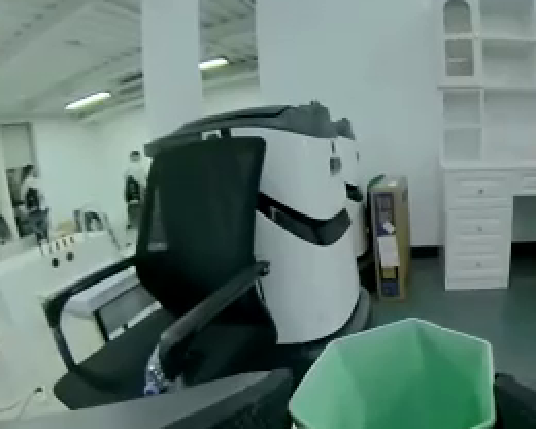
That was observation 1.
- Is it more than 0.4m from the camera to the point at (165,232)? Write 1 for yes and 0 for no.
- 1
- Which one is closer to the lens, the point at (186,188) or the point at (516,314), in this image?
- the point at (186,188)
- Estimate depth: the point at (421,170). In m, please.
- approximately 1.95m
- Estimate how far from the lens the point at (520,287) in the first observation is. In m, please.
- approximately 1.39m
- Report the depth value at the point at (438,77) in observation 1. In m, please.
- approximately 1.61m
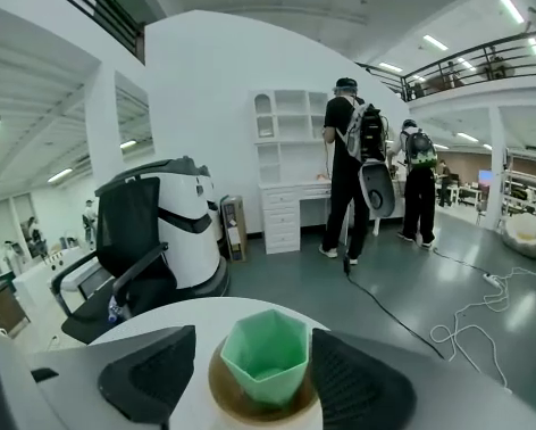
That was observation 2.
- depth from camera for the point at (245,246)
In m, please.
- approximately 2.03m
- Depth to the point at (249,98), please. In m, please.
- approximately 1.83m
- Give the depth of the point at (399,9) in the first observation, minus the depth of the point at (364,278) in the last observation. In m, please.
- 0.40m
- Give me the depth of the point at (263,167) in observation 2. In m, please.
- approximately 2.03m
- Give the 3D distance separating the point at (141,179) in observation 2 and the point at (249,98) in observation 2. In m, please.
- approximately 1.62m
